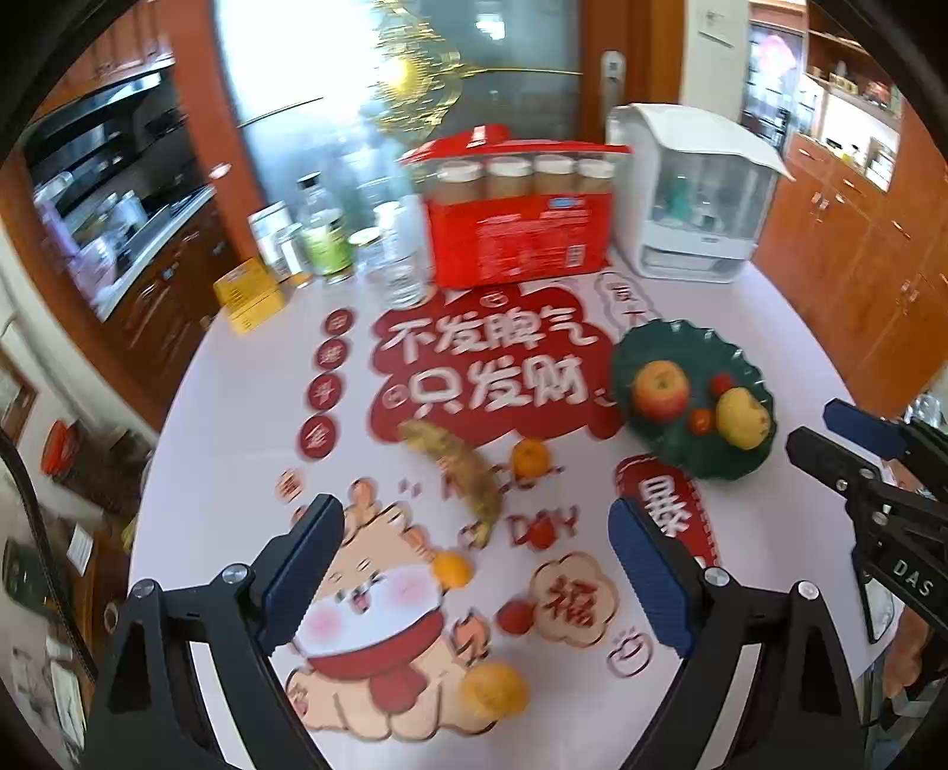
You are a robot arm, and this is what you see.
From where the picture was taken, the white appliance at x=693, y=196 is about 42.0 cm away.
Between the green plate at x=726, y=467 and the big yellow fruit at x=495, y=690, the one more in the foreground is the big yellow fruit.
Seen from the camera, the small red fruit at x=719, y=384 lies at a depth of 38.0 cm.
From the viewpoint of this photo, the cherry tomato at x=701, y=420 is 35.3 cm away.
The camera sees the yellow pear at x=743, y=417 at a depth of 31.6 cm.
